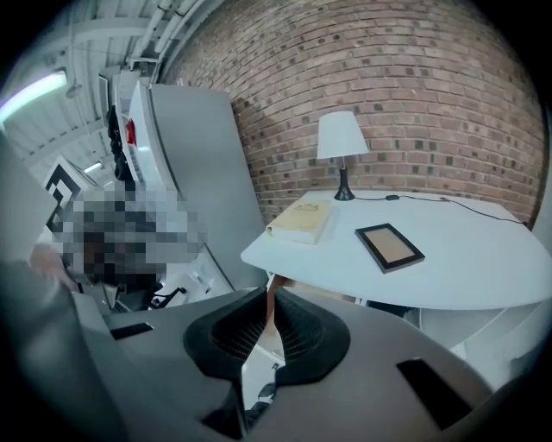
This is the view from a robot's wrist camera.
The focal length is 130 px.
Input: For this image, determine the depth of the spot at (235, 171). I need it in inches. Digits only.
Output: 30.3
Input: From the camera, how far is the spot at (178, 279), in inches? Digits only.
Output: 52.5
Input: So how far away from us is the spot at (162, 145) in this picture, in inches? Digits only.
Output: 15.9
Input: Is the spot at (341, 116) or is the spot at (304, 134) the farther one from the camera?
Output: spot at (304, 134)
